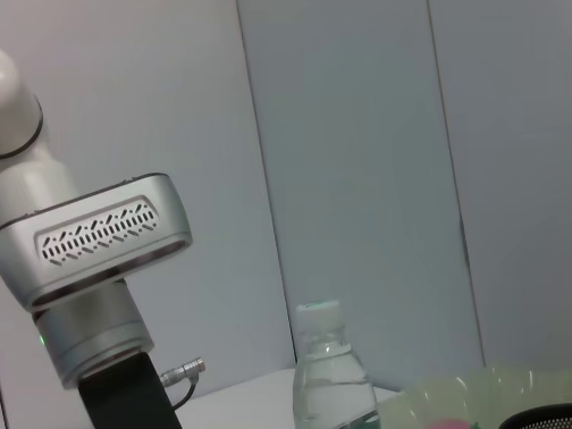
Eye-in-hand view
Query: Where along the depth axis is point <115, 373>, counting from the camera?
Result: Maybe 426 mm.
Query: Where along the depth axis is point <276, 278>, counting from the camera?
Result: Maybe 1043 mm.
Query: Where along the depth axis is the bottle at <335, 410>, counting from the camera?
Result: Maybe 462 mm.
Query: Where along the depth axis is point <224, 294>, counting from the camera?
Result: Maybe 998 mm.
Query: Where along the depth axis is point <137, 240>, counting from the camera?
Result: Maybe 403 mm.
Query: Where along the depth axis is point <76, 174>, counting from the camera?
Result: Maybe 904 mm.
